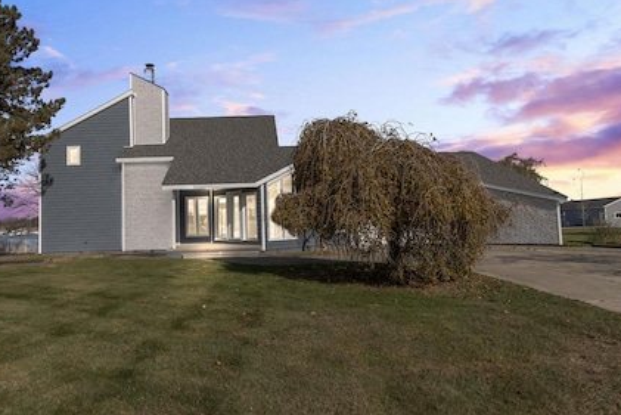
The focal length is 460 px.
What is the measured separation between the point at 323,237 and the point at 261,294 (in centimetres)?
207

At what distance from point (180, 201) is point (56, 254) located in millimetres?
6099

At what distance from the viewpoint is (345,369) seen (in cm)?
508

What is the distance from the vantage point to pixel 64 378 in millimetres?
4556

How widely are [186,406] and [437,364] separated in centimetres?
285

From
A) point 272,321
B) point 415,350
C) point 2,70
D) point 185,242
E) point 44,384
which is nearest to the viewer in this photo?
point 44,384

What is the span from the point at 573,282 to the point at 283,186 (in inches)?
454

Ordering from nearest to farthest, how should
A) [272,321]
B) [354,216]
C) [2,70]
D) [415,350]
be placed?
[415,350]
[272,321]
[354,216]
[2,70]

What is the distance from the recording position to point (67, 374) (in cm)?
467

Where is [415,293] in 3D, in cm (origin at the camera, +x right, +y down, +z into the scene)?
(214, 179, 981)

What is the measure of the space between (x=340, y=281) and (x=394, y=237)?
1965mm

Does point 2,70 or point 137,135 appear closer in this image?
point 2,70

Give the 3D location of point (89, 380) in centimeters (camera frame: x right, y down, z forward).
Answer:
(-231, 180, 453)

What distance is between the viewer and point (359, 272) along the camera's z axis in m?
12.5

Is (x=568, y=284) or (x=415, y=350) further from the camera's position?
(x=568, y=284)

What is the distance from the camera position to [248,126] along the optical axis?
2474cm

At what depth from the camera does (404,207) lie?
998cm

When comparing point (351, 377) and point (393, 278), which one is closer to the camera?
point (351, 377)

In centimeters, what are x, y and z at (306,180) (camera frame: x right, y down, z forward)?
(-15, -64, 1106)

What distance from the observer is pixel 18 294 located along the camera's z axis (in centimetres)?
914

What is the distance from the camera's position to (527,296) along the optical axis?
31.2 ft

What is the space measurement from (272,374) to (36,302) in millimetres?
6023

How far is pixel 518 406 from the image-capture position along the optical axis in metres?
4.25
